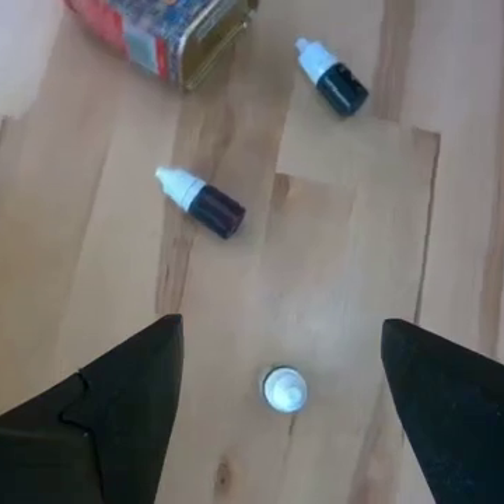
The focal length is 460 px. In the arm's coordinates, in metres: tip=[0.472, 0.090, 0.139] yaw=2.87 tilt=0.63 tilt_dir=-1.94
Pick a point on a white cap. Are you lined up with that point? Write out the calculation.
White cap: pixel (318, 60)
Where the gripper would land if it went straight down: (249, 361)
Error right in the picture ≈ 0.036 m
Error up in the picture ≈ 0.153 m
Picture right, in the arm's axes = (cos(yaw), sin(yaw)) = (cos(2.87), sin(2.87)) = (-0.963, 0.268)
Picture up, in the arm's axes = (-sin(yaw), cos(yaw)) = (-0.268, -0.963)
Move = error right · picture right + error up · picture up = 0.036 · (-0.963, 0.268) + 0.153 · (-0.268, -0.963) = (-0.076, -0.138) m
Goal = tip + move = (0.472, 0.090) + (-0.076, -0.138) = (0.396, -0.048) m
Distance to move = √((-0.076)² + (-0.138)²) = 0.158 m
Lined up (within 0.02 m)? 0.158 ≥ 0.02, so no
